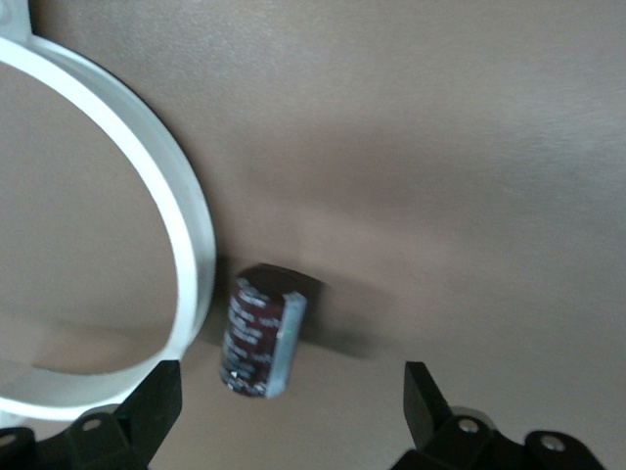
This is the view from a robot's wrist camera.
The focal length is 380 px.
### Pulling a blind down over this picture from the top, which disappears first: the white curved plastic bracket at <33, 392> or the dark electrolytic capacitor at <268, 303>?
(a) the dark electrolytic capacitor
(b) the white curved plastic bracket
(a) the dark electrolytic capacitor

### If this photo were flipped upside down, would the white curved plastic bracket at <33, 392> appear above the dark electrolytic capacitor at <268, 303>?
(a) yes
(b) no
(a) yes

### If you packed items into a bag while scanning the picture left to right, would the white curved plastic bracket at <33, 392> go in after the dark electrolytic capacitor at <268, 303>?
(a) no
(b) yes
(a) no

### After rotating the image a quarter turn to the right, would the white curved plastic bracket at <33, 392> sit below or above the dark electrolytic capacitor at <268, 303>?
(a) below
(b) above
(b) above

